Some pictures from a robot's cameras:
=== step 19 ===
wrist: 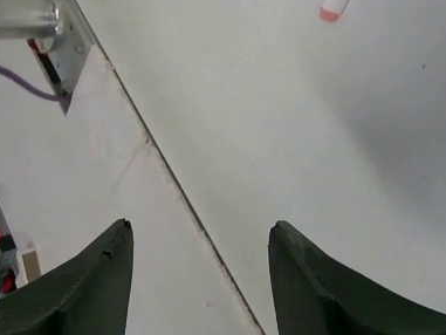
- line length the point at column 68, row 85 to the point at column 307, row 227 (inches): 13.7
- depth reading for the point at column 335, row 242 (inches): 12.3
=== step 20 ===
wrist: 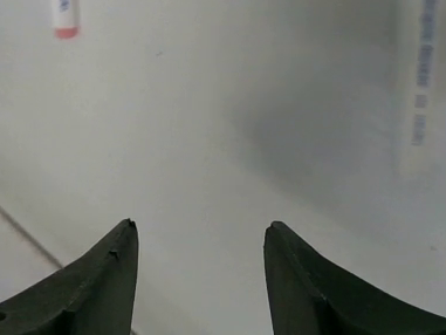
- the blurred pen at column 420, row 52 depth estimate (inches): 6.7
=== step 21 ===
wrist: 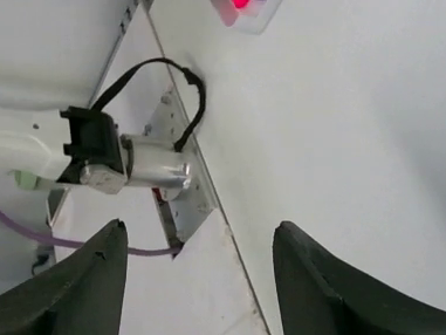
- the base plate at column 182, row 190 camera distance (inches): 23.2
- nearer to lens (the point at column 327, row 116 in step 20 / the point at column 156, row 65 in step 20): point at column 327, row 116 in step 20
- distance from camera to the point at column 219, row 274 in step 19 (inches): 16.0
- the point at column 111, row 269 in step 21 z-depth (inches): 4.6
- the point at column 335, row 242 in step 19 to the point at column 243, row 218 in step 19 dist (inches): 3.4
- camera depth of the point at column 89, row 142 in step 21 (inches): 19.8
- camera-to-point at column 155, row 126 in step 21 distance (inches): 26.1
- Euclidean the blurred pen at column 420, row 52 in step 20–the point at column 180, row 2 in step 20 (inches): 4.3
